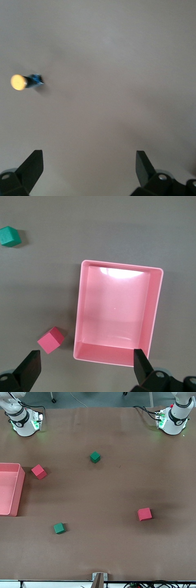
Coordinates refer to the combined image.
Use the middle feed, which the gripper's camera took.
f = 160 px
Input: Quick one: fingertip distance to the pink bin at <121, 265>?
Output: About 373 millimetres.
